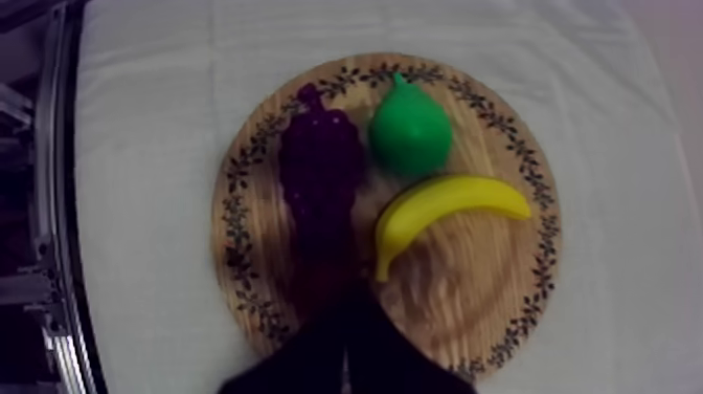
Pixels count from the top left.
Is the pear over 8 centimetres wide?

no

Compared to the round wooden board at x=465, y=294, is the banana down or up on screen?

up

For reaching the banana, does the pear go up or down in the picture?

down

